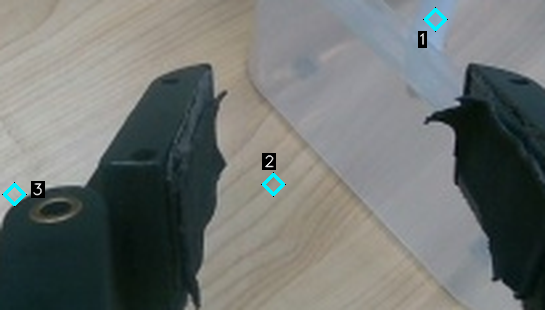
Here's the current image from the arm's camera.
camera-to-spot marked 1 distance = 16.8cm.
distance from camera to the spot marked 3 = 24.0cm.
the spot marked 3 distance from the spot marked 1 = 17.8cm.
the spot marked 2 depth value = 25.5cm.
